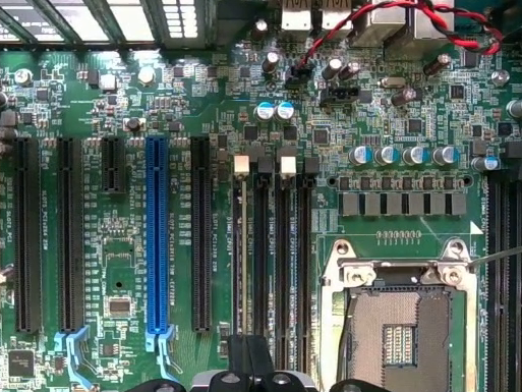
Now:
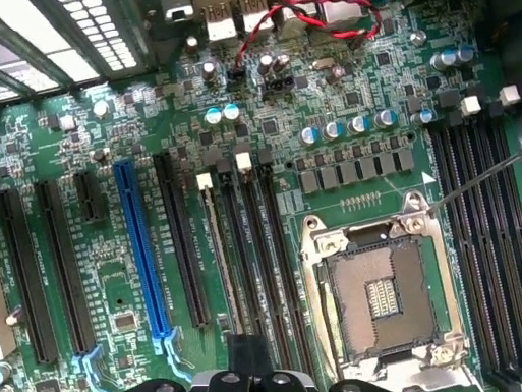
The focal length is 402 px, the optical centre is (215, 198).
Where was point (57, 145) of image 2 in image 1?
[91, 103]
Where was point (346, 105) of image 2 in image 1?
[406, 132]
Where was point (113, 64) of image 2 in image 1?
[173, 30]
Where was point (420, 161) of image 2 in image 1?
[472, 209]
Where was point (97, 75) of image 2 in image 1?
[152, 39]
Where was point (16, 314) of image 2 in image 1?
[7, 272]
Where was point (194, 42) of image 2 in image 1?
[264, 27]
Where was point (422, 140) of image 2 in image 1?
[479, 187]
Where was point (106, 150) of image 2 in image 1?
[142, 120]
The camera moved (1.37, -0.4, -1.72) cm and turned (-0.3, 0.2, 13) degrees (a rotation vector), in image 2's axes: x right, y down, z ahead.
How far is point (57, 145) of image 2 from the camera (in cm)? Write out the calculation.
In image 1: (91, 103)
Lens distortion: small
Without the rotation = (91, 103) rotated by (0.3, -0.2, -13) degrees = (71, 131)
Disparity in x = 71 - 57 = 14 px
Pixels from centre = 71 - 215 = -144 px
Depth = (focal length * move right - pixels from centre * move ahead) / disparity = (402 * 1.37 - (-144) * (-1.72)) / 14 = (550.74 - 247.68) / 14 = 303.06 / 14 = 21.6 cm
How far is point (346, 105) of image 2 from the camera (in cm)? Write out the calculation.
In image 1: (406, 132)
Lens distortion: small
Without the rotation = (406, 132) rotated by (0.3, -0.2, -13) degrees = (385, 89)
Disparity in x = 385 - 346 = 39 px
Pixels from centre = 385 - 215 = 170 px
Depth = (focal length * move right - pixels from centre * move ahead) / disparity = (402 * 1.37 - 170 * (-1.72)) / 39 = (550.74 - (-292.4)) / 39 = 843.14 / 39 = 21.6 cm
